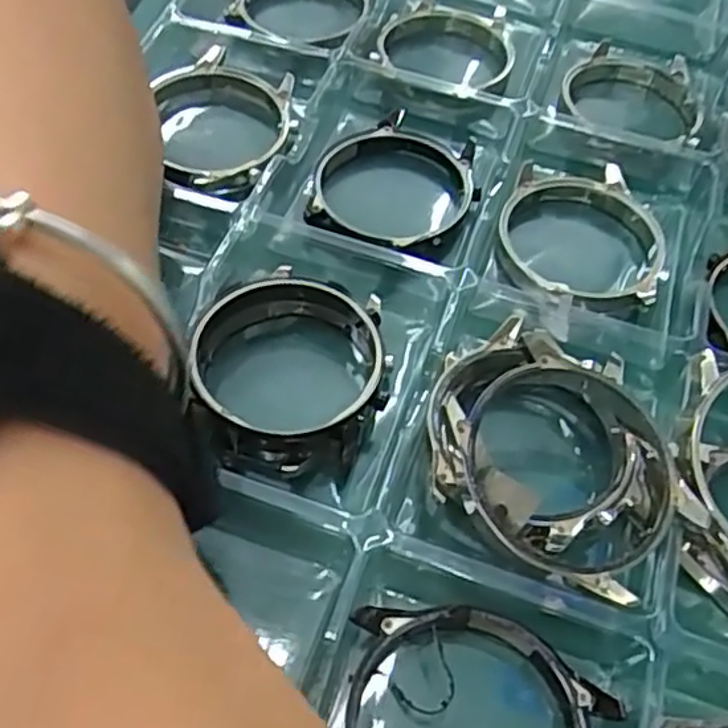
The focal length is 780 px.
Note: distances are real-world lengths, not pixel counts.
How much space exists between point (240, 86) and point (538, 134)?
0.095 metres

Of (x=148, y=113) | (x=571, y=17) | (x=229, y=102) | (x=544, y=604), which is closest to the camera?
(x=544, y=604)

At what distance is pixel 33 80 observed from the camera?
0.772ft

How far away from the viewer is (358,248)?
0.215 metres

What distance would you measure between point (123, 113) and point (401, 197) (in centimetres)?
8.7

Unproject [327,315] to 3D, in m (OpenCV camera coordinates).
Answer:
(-0.009, -0.012, 0.201)

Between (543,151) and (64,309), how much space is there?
0.178 meters

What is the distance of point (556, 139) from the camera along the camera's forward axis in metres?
0.242

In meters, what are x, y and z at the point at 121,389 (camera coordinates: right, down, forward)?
(-0.039, 0.004, 0.124)

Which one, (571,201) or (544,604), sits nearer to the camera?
(544,604)

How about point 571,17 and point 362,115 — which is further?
point 571,17

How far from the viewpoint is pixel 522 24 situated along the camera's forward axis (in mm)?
285

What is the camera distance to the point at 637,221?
228 mm

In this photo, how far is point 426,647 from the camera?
0.164m

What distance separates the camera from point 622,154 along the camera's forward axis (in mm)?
242

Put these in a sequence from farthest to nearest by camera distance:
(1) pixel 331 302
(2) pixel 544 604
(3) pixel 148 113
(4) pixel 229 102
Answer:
(4) pixel 229 102 → (3) pixel 148 113 → (1) pixel 331 302 → (2) pixel 544 604

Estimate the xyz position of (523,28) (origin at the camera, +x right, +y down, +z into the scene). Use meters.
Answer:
(0.059, -0.123, 0.285)

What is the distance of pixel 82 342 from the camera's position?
116 mm

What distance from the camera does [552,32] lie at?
280mm

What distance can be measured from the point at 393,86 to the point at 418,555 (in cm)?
15.7

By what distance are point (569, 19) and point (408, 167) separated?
0.098 meters

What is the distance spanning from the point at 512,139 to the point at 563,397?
0.296 ft

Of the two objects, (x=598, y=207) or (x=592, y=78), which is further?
(x=592, y=78)
